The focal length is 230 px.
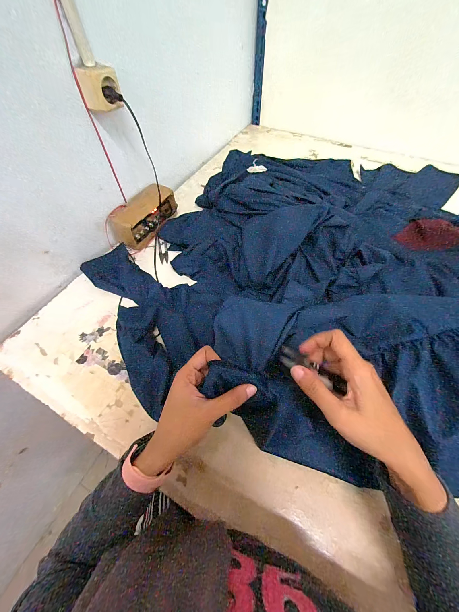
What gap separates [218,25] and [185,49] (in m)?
0.144

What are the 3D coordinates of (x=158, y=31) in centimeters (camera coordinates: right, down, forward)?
(-17.5, -67.3, 56.6)

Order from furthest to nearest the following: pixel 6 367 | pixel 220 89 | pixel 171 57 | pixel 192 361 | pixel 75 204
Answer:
pixel 220 89 > pixel 171 57 > pixel 75 204 > pixel 6 367 > pixel 192 361

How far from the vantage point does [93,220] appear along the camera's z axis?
0.549 metres

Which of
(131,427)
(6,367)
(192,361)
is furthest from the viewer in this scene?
(6,367)

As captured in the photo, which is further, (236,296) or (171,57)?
(171,57)

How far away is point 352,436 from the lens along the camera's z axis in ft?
0.698

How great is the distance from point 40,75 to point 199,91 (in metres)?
0.478

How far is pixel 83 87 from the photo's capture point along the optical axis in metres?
0.424

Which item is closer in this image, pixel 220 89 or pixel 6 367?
pixel 6 367

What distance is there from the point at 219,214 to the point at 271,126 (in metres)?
0.697

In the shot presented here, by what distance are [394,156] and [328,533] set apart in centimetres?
108.4

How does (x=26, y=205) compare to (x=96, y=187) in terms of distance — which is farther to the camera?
(x=96, y=187)

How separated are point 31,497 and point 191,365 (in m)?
0.910

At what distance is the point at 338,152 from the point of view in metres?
0.861

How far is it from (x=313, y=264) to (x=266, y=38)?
0.872m

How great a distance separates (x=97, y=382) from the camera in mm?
439

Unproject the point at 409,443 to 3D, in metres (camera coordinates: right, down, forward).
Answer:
(0.170, 0.130, 0.219)

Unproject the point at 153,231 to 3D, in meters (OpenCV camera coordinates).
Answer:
(-0.205, -0.200, 0.622)

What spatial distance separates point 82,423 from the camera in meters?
0.403

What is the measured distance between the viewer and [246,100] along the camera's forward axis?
2.951 feet

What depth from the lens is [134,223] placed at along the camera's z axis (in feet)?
1.951

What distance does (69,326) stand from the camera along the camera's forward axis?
0.495 m
